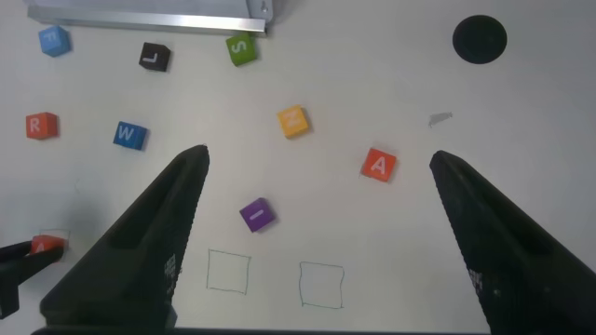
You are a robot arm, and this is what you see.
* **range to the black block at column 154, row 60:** 37.4 centimetres.
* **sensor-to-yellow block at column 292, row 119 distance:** 34.8 centimetres.
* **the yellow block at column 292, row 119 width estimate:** 2.8 centimetres.
